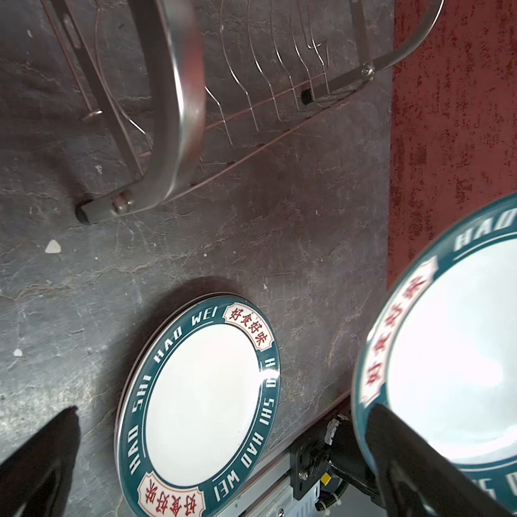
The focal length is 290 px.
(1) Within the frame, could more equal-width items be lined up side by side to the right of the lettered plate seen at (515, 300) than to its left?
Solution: no
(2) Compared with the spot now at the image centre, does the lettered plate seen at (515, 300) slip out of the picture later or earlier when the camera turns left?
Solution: earlier
